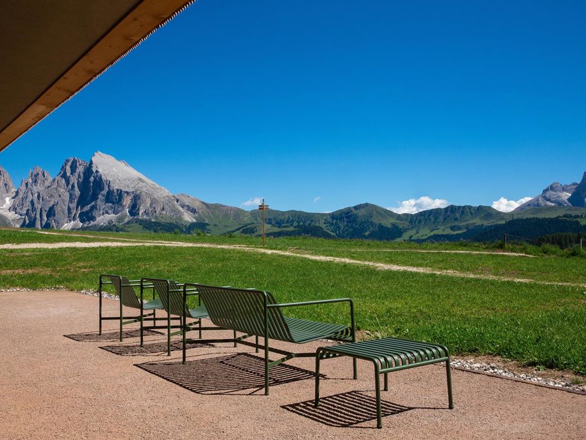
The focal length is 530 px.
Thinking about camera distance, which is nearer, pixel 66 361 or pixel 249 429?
pixel 249 429

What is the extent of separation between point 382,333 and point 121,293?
3.65 metres

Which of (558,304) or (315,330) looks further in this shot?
(558,304)

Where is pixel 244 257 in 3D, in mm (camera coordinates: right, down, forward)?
(-2085, 1612, 22526)

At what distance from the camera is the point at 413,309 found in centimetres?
1033

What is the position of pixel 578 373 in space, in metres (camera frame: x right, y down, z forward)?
(2.88, 1.55, 5.42)

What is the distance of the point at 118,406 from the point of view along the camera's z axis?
4.25 m

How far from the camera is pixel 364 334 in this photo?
7642 mm

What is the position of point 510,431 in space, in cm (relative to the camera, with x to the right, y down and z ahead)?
(153, 148, 376)

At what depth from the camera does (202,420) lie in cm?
394

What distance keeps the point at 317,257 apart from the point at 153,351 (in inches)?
748

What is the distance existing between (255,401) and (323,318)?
4.45m

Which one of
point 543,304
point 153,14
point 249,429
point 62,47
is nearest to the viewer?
point 249,429

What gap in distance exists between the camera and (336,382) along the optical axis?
508 cm

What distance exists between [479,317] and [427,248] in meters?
25.0

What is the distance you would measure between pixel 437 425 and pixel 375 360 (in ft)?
2.07

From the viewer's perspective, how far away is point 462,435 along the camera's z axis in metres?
3.65

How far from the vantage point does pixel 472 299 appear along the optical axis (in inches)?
479

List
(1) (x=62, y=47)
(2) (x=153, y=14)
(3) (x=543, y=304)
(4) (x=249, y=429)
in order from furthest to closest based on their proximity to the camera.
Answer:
(3) (x=543, y=304)
(1) (x=62, y=47)
(2) (x=153, y=14)
(4) (x=249, y=429)

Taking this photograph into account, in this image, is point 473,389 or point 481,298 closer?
point 473,389

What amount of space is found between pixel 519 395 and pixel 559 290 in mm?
10780

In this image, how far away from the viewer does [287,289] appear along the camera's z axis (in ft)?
41.9

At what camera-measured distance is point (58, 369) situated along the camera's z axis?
547 centimetres
